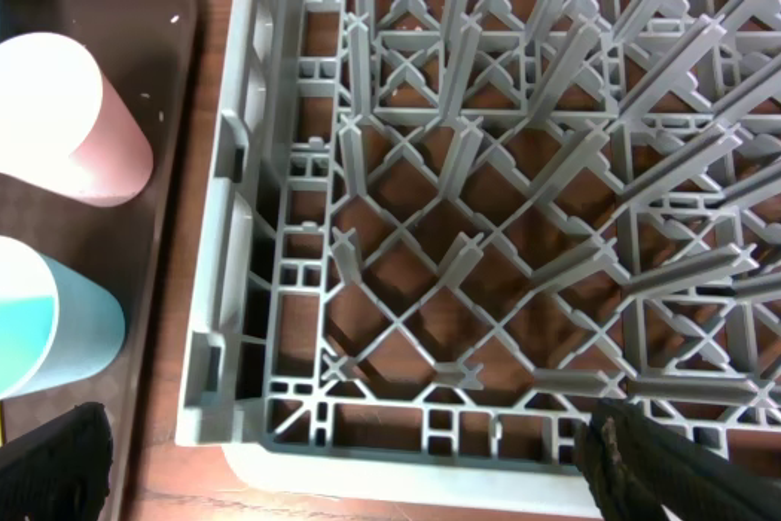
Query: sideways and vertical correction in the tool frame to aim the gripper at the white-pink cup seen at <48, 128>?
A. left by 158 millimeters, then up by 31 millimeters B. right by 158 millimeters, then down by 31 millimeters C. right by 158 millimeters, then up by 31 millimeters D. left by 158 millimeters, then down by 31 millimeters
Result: A
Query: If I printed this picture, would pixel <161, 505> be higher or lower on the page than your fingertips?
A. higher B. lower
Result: B
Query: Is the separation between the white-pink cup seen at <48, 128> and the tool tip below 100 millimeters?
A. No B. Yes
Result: A
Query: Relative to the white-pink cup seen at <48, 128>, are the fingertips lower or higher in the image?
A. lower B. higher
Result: A
